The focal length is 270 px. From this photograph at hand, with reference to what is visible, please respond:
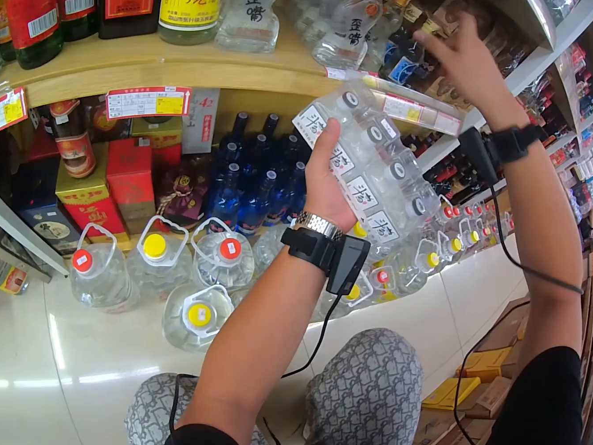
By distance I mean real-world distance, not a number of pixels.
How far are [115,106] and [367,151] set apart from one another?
280 mm

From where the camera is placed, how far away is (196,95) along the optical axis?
47.1 cm

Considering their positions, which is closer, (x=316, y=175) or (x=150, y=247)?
(x=316, y=175)

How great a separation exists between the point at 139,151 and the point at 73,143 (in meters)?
0.133

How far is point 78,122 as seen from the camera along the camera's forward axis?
12.10 inches

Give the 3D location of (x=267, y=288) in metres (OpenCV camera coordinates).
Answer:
(-0.031, 0.074, 0.297)

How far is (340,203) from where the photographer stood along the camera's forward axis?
0.324m

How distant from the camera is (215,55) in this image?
24.9cm

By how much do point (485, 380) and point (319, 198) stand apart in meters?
1.137

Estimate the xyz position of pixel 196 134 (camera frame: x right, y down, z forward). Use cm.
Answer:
(-23.1, -20.8, 58.4)

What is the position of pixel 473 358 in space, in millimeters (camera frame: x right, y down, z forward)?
(859, 626, 973)

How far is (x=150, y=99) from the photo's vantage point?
236 millimetres

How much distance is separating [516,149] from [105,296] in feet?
2.426

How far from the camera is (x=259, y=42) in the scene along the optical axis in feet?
0.884

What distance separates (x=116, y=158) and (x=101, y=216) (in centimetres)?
13.6

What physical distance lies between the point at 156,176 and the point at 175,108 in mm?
371

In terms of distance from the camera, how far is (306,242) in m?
0.312

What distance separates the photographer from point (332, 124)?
0.279 m

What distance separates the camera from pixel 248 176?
2.323 ft

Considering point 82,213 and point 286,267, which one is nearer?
point 286,267
